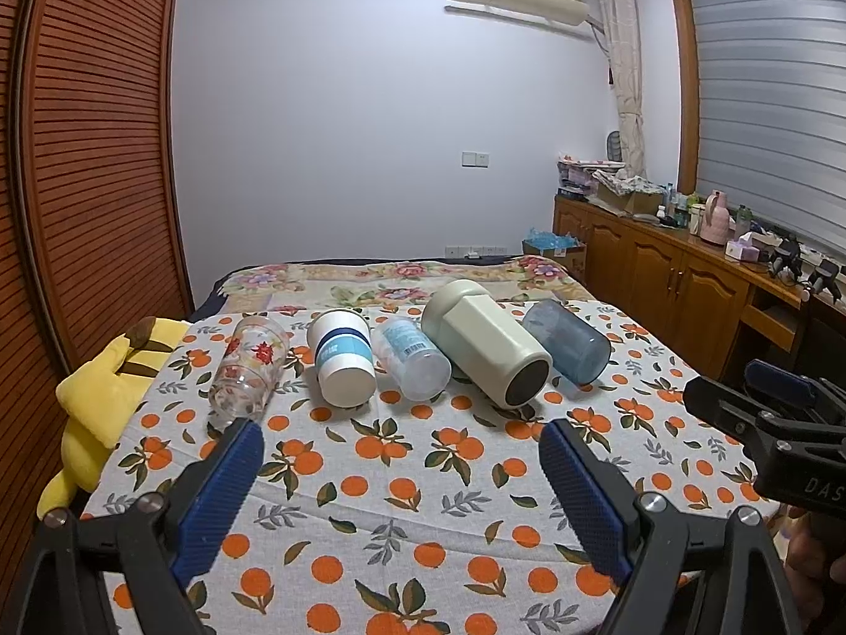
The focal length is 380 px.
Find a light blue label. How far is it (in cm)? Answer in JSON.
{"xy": [342, 344], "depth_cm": 35.6}
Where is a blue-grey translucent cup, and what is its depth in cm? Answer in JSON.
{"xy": [579, 350], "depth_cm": 37.4}
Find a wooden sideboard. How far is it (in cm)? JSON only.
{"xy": [720, 311], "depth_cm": 111.3}
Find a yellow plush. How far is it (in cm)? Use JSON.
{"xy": [101, 394], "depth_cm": 43.9}
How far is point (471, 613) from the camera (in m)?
0.18
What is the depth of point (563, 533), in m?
0.23
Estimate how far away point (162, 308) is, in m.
1.08
